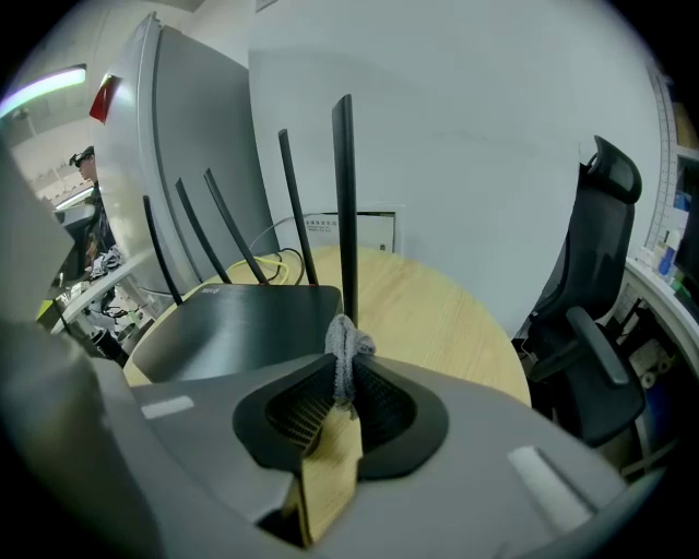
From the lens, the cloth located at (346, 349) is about 10 cm away.
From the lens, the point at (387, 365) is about 9 cm away.
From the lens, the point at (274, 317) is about 16 cm away.
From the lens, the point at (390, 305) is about 22 cm away.
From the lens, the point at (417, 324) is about 19 cm away.
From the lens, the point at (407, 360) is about 15 cm away.
